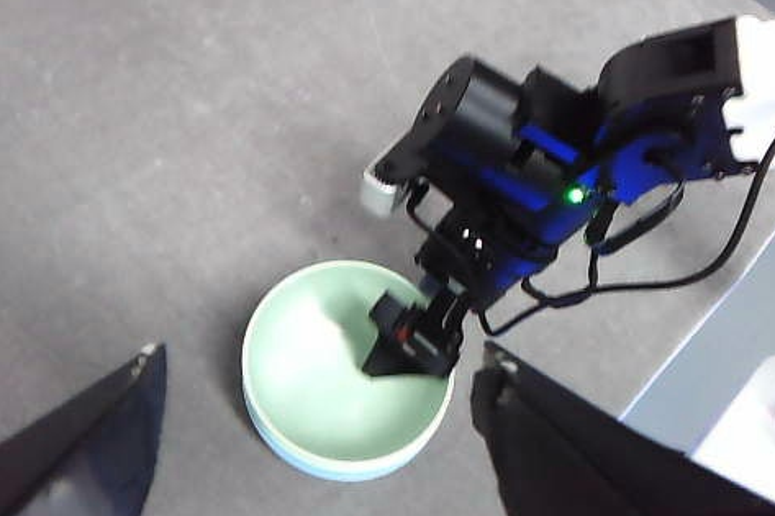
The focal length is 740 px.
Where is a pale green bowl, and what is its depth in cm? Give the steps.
Position in the image: (341, 423)
Opposite edges: (303, 271), (381, 474)
Apparent size = sqrt((381 - 303)^2 + (474 - 271)^2) = 217 px
Actual size ≈ 14.6 cm
Distance from the camera = focal length * actual size / apparent size = 740 * 14.6 / 217 = 49.8 cm
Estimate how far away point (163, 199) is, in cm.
63.8
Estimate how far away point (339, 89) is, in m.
0.740
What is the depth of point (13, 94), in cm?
68.4
